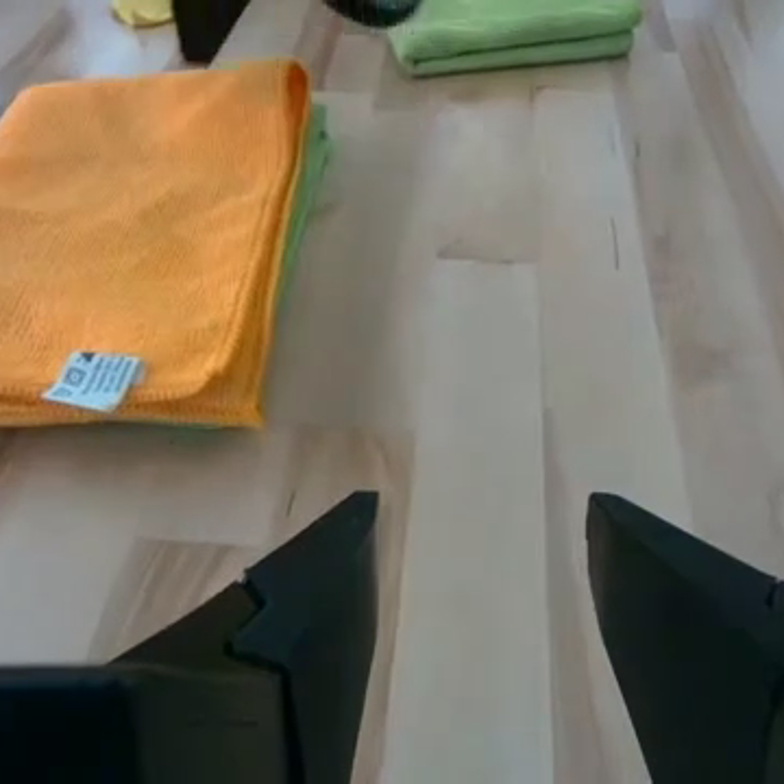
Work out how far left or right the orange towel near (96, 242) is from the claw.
13.5 centimeters left, approximately.
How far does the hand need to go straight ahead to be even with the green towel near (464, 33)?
That'd be 34.4 centimeters.
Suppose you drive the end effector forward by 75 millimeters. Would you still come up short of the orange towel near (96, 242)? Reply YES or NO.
YES.
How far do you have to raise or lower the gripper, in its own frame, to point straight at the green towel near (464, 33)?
Move 11.3 centimeters up.
